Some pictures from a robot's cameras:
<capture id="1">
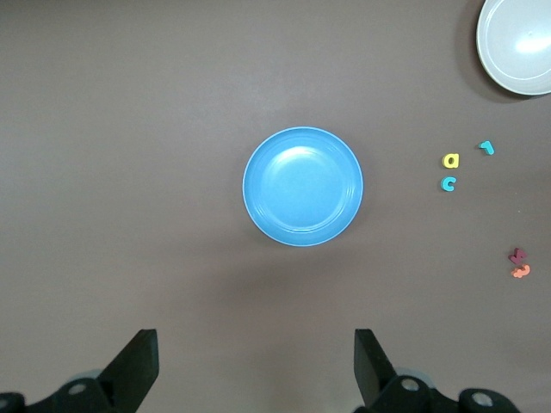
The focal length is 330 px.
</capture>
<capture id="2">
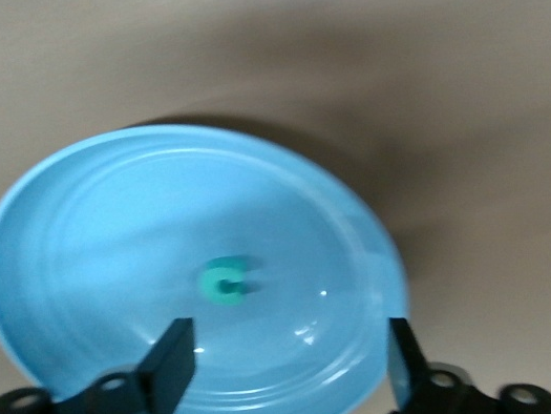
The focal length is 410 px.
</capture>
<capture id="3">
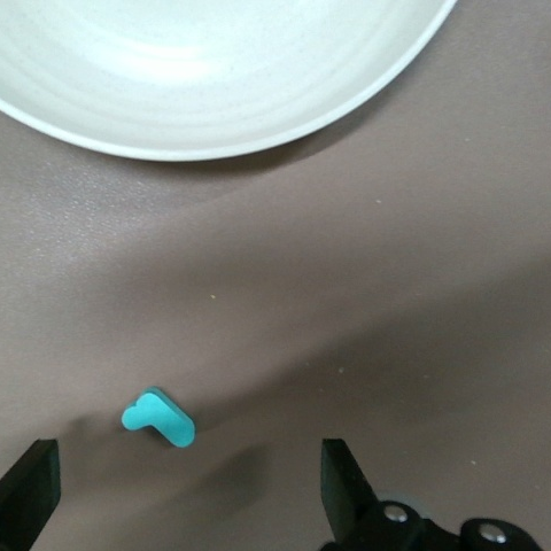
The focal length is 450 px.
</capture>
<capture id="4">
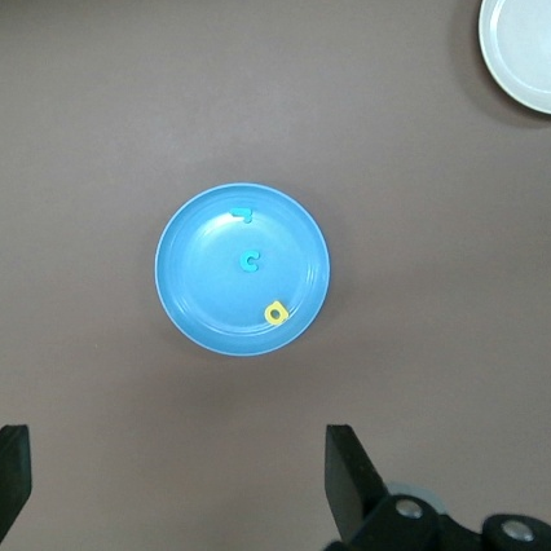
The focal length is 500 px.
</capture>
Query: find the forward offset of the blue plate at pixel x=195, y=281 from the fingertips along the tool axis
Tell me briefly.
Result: Still 42.4 cm.
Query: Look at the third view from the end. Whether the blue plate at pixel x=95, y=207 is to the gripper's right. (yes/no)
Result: no
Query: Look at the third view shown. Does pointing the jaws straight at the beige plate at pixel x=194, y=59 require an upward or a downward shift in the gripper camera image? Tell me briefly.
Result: Should be up.
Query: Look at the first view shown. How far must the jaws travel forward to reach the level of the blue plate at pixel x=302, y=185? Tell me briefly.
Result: 40.9 cm.
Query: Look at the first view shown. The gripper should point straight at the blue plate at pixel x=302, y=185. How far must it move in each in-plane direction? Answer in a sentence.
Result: 5.1 cm right and 6.9 cm up should do it.
